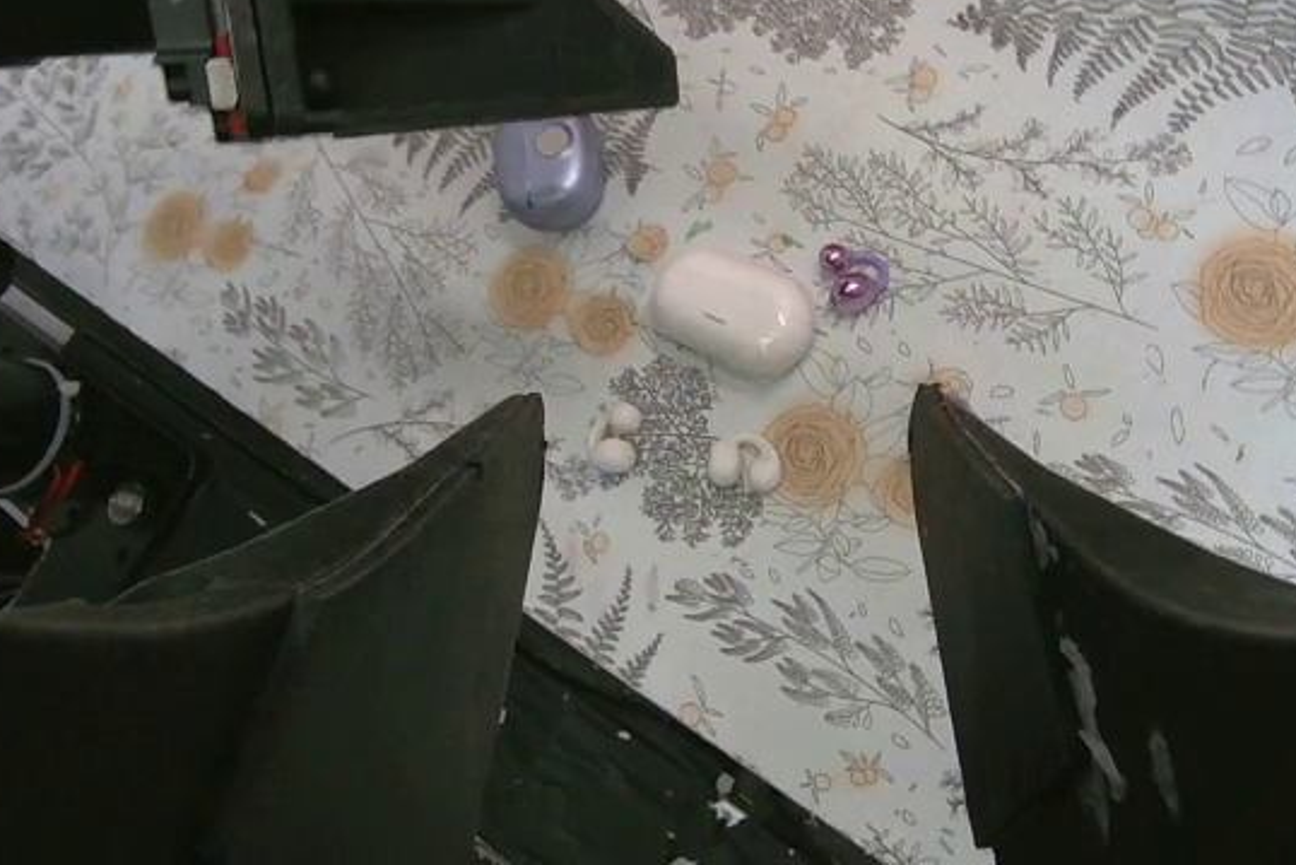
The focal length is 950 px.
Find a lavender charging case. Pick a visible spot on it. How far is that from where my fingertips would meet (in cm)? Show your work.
Where the fingertips would meet: at (726, 419), depth: about 14.9 cm
Lavender charging case: at (550, 165), depth: about 40.3 cm
Forward = object depth - fingertip depth = 40.3 - 14.9 = 25.4 cm
Right of the fingertips: about -7.7 cm
Down from the fingertips: about -7.5 cm
Distance = sqrt(forward^2 + right^2 + down^2) = sqrt(25.4^2 + (-7.7)^2 + (-7.5)^2) = 27.6 cm
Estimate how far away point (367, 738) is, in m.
0.079
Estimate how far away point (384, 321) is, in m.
0.435
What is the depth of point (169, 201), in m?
0.496
